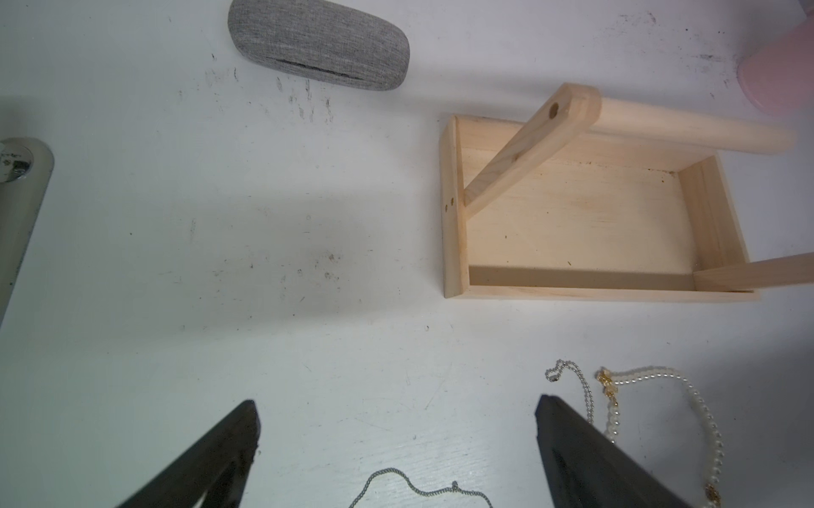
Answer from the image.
What vertical jog, in the gripper's frame, puts the fingertips in line with the point at pixel (688, 131)? (Unit: cm) Format: JSON Use signs: + is up. Answer: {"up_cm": 7.3}
how much to nudge the hand left or right for the point at pixel (688, 131)
(Unit: cm) Format: JSON Positive means right. Answer: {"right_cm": 14.5}
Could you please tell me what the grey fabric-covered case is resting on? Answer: A white surface
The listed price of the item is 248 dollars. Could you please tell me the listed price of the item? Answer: The listed price is 248 dollars.
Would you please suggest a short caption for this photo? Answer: Wooden box and necklaces on a white surface
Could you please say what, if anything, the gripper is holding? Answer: The gripper does not appear to be holding anything, as its dark fingers are spread apart.
Forward distance along the approach axis, fingertips to the point at pixel (688, 131)? (Unit: cm) Format: JSON Answer: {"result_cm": 9.2}
